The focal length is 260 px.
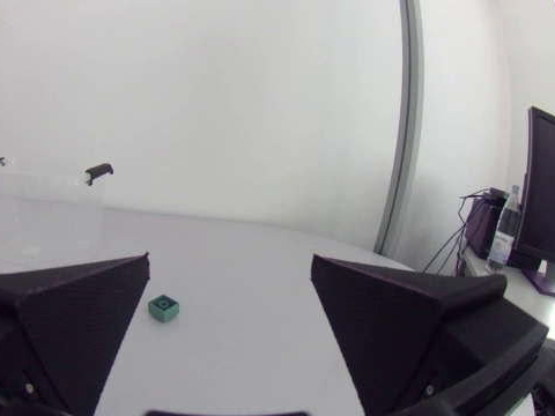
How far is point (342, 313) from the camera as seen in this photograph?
8.2 centimetres

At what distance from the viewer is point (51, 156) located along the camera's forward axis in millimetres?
595

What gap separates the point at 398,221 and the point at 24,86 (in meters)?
1.262

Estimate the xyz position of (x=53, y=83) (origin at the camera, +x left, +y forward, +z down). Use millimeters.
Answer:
(689, 533, -395)

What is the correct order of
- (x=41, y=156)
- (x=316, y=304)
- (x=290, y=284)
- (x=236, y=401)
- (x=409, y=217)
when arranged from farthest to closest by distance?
(x=409, y=217), (x=41, y=156), (x=290, y=284), (x=316, y=304), (x=236, y=401)

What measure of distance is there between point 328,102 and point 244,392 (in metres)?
0.815

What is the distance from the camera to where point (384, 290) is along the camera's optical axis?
63mm

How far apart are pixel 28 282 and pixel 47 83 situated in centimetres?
92.0

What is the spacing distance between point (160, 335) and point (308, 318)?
0.224 metres

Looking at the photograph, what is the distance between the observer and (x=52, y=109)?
557 millimetres

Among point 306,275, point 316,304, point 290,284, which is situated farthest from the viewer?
point 306,275

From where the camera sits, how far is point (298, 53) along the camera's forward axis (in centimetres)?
73.8

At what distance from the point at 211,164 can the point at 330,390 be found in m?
0.667

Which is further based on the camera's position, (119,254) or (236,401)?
(119,254)

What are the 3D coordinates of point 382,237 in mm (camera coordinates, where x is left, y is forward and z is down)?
(-314, 739, 89)

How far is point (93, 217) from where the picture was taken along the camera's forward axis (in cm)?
39.0

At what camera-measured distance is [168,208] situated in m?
0.756

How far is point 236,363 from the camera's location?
0.274 m

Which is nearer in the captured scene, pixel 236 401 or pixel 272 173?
pixel 236 401

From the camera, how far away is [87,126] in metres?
0.615

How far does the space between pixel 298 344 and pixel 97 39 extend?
3.076ft

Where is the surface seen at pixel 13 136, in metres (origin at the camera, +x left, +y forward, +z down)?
(0.879, 0.523, -0.235)

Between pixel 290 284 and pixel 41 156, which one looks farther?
pixel 41 156
